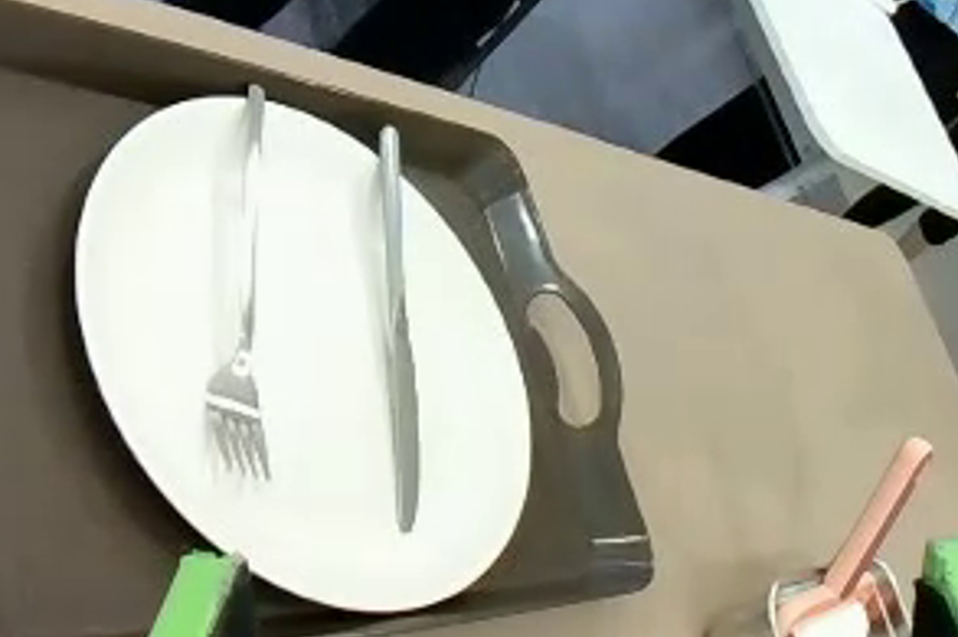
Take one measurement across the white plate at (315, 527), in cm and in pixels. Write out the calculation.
True size ≈ 25.3 cm
Edge pixels: (139, 124), (463, 587)
Apparent size = sqrt((463 - 139)^2 + (587 - 124)^2) = 565 px
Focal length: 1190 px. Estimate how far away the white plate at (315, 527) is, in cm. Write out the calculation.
Depth = focal length * true size / apparent size = 1190 * 25.3 / 565 = 53.3 cm
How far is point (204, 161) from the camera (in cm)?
52.8
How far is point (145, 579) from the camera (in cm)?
42.3
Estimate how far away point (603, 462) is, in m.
0.666
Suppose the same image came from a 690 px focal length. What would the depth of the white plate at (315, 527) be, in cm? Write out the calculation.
Depth = focal length * true size / apparent size = 690 * 25.3 / 565 = 30.9 cm
